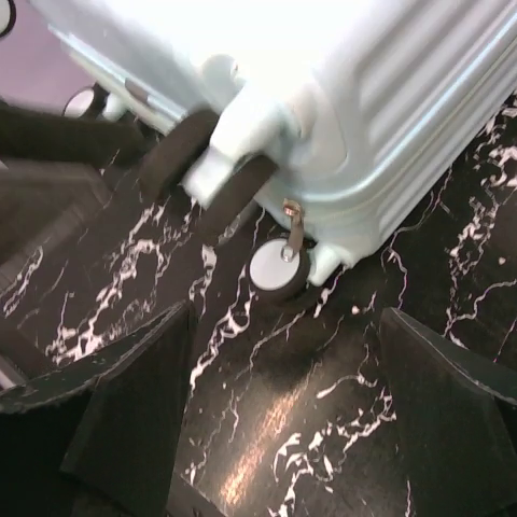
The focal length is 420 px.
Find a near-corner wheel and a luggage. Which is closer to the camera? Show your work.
Near-corner wheel: at (278, 279), depth ≈ 33.9 cm
Luggage: at (325, 112), depth ≈ 19.4 cm
Compare the depths: 19.4 < 33.9
Closer: luggage
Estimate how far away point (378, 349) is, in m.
0.347
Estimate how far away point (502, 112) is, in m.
0.390
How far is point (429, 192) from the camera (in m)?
0.383
